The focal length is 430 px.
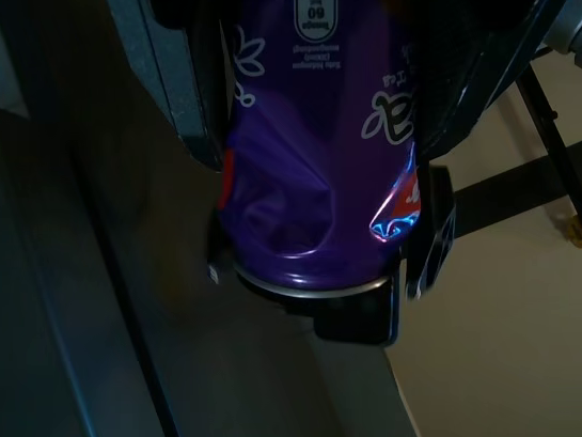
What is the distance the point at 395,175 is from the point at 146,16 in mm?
54

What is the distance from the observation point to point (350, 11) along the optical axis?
7.5cm

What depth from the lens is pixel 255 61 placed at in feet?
0.259

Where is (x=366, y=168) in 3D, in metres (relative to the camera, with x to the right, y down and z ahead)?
(0.015, -0.010, 0.085)

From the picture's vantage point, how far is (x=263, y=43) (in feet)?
0.256

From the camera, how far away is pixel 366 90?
3.11 inches

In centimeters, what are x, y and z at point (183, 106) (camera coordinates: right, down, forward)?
(-2.0, -2.1, 7.8)

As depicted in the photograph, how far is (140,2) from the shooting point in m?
0.063

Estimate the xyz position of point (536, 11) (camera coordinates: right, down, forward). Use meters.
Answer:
(0.038, -0.032, 0.066)

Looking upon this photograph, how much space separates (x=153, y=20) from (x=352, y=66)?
0.116ft

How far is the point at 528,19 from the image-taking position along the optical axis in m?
0.066

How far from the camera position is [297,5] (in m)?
0.076

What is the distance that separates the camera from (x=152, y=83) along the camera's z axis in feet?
0.239

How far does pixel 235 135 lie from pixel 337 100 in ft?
0.072

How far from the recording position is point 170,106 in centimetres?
7.7
